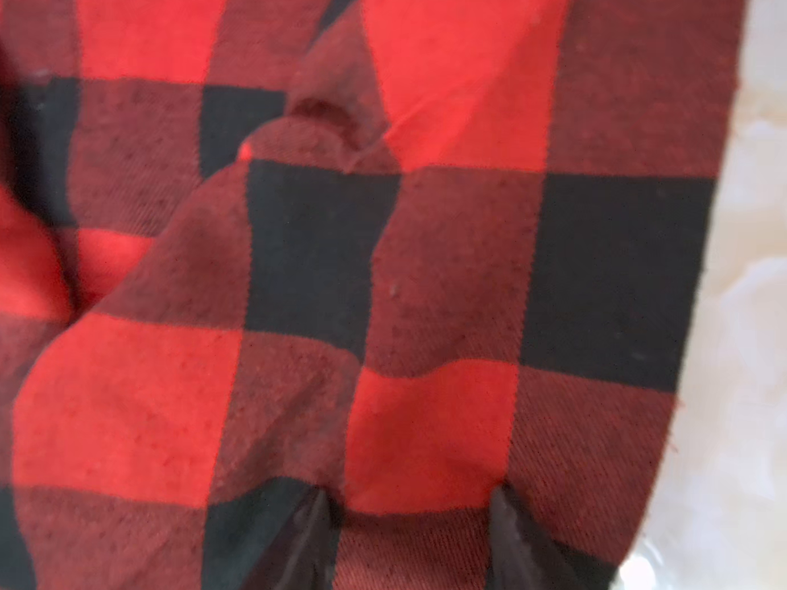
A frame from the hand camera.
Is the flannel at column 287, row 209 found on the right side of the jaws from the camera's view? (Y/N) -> N.
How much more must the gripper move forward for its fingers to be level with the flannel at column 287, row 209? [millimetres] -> 27
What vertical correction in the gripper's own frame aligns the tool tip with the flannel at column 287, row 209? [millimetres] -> up 63
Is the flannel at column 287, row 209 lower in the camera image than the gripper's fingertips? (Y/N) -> N.
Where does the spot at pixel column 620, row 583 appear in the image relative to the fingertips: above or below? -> Below.
